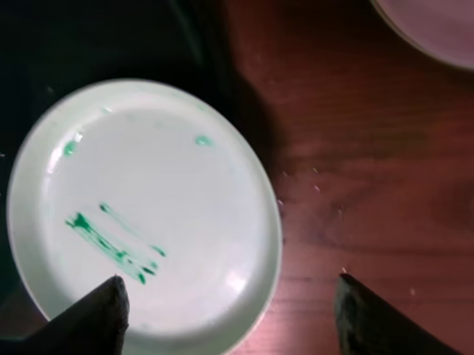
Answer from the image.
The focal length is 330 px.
How far apart sideways are the gripper tips and the white plate at (142,199), and in what direction in millimeters?
left 55 mm
Robot self-check: advance 200 mm in gripper direction; still short of the white plate at (142,199)?
no
